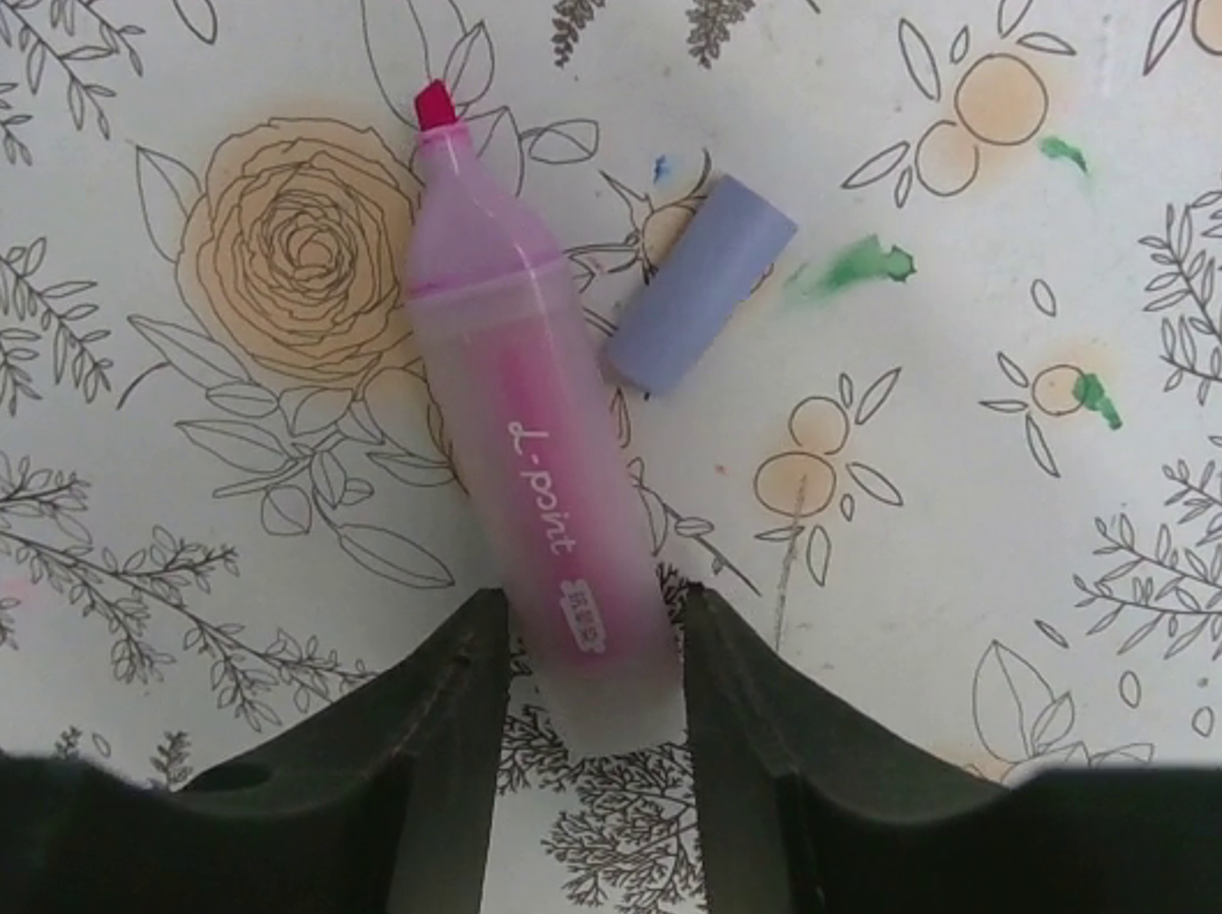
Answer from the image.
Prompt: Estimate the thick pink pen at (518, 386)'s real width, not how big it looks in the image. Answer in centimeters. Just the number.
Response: 2.3

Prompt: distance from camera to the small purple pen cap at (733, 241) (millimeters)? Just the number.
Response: 126

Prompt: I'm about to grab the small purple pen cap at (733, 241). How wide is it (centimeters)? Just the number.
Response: 1.2

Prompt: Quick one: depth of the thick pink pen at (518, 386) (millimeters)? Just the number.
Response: 124

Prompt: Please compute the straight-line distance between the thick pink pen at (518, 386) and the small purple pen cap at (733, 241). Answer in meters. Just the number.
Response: 0.036

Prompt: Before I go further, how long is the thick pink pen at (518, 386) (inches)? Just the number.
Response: 4.1

